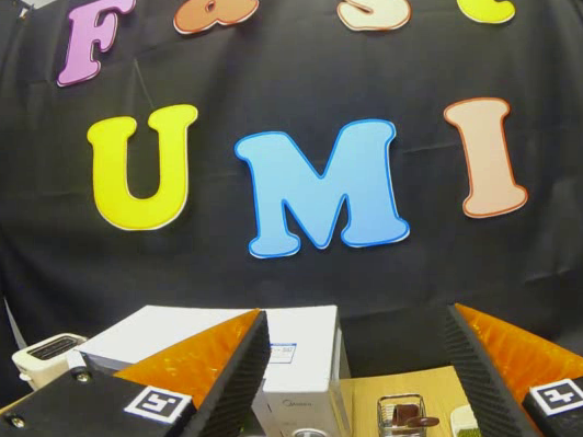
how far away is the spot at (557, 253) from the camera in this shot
It's 638 millimeters away.
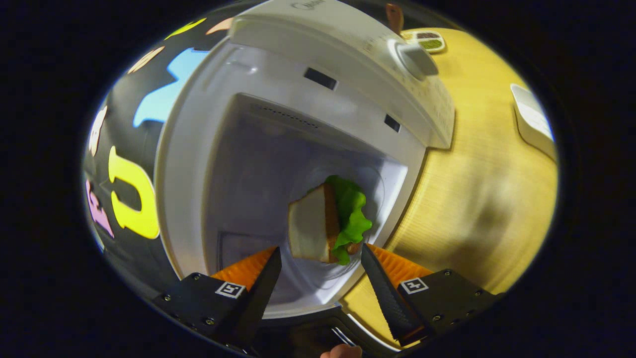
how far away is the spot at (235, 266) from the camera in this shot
It's 93 millimeters away.
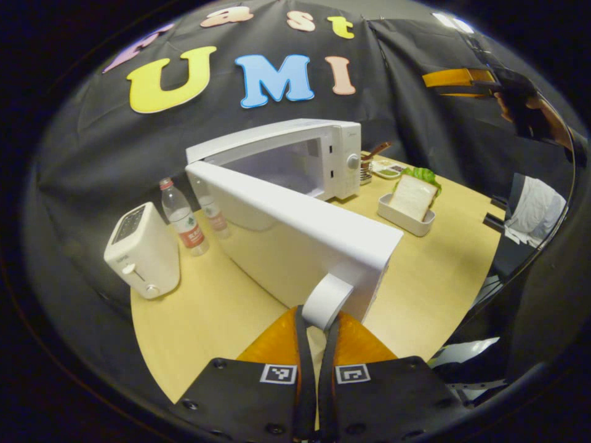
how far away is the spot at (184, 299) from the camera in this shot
It's 374 millimeters away.
